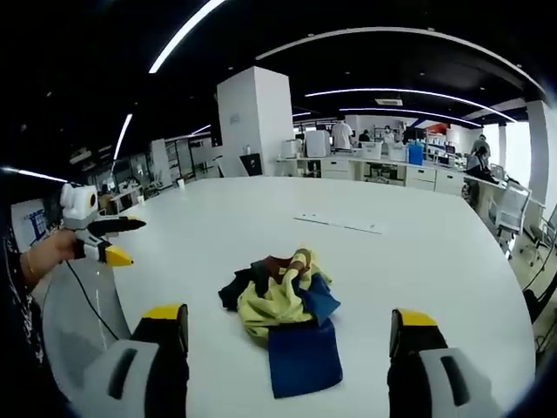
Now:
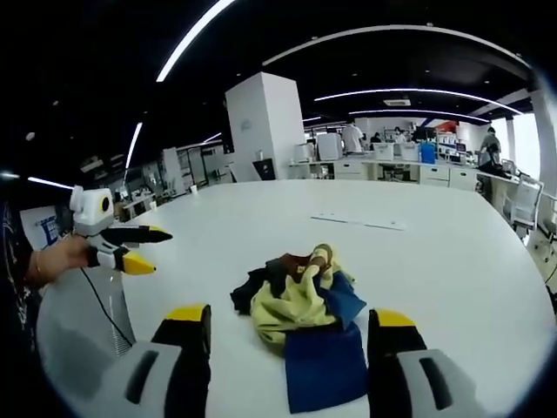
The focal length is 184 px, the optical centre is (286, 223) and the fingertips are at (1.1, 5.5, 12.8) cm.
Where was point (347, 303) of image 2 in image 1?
[323, 303]
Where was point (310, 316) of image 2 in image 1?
[289, 314]
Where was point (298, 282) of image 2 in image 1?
[279, 283]
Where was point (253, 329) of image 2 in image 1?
[240, 324]
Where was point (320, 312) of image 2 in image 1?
[298, 310]
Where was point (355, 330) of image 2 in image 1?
[329, 327]
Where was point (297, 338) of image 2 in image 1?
[278, 333]
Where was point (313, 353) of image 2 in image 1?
[293, 346]
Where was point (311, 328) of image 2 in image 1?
[291, 324]
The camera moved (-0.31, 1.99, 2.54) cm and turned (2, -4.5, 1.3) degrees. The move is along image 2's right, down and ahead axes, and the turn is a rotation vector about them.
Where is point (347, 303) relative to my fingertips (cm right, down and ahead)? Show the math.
Same point in image 1: (323, 303)
Lens distortion: too large to triangulate
Depth ≈ 19.8 cm
Right of the camera ≈ 7.4 cm
Down from the camera ≈ 9.6 cm
From the fingertips = (right, down, depth) - fingertips = (7.4, 9.6, 19.8) - (1.1, 5.5, 12.8) = (6.3, 4.1, 7.0) cm
Would closing now pinch that exact spot? no
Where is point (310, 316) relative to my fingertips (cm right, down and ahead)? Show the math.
Same point in image 1: (289, 314)
Lens distortion: small
Corrected for the turn = (289, 314) rotated by (-2, 4.5, -1.3) degrees = (306, 322)
Disparity in y = 322 - 316 = 6 px, too small to triangulate
Depth ≈ 18.6 cm
Right of the camera ≈ 2.7 cm
Down from the camera ≈ 10.4 cm
From the fingertips = (right, down, depth) - fingertips = (2.7, 10.4, 18.6) - (1.1, 5.5, 12.8) = (1.6, 4.9, 5.8) cm
Would closing now pinch that exact spot? no
